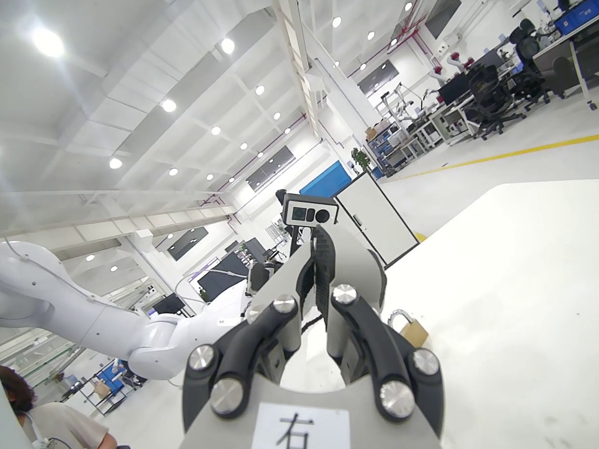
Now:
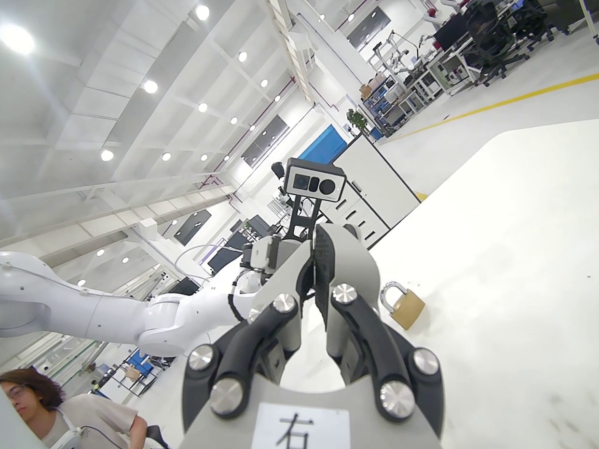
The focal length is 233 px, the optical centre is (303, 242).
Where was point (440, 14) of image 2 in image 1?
[445, 71]
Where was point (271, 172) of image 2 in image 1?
[273, 197]
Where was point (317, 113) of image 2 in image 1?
[323, 148]
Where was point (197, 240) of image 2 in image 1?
[189, 256]
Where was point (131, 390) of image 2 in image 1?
[98, 407]
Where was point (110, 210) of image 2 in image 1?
[108, 216]
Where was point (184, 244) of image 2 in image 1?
[176, 259]
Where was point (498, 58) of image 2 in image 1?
[497, 115]
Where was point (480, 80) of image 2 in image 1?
[478, 134]
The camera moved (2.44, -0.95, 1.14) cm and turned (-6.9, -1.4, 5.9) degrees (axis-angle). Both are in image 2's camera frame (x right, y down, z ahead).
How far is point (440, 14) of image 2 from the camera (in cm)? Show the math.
In image 1: (445, 71)
Lens distortion: too large to triangulate
Estimated depth ≈ 393.9 cm
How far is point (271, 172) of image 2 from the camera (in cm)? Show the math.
In image 1: (273, 197)
Lens distortion: small
Without the rotation = (273, 197) rotated by (6.9, 1.4, -5.9) degrees = (272, 170)
Parallax in y = 170 − 172 = -2 px, too small to triangulate
Estimated depth ≈ 549.7 cm
